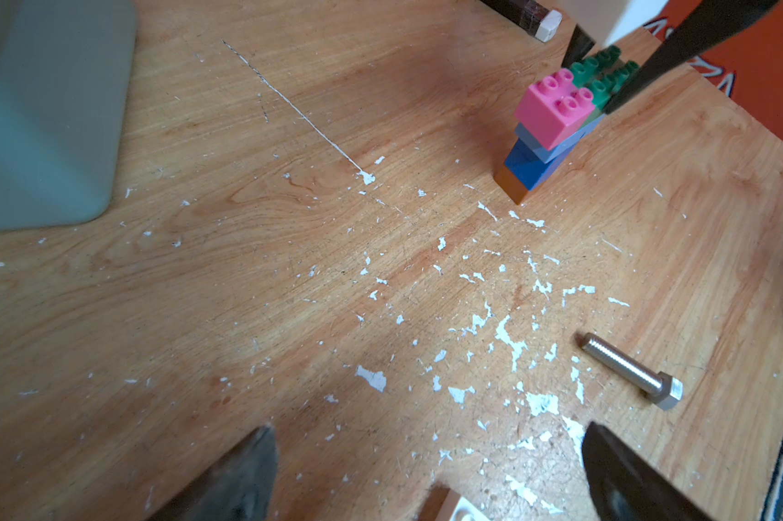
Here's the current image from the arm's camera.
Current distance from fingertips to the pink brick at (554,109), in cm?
17.8 cm

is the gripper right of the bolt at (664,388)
No

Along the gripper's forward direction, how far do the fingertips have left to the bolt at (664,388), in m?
0.088 m

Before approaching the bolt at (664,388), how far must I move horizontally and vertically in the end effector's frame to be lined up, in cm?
Right 16.0 cm / down 7.5 cm

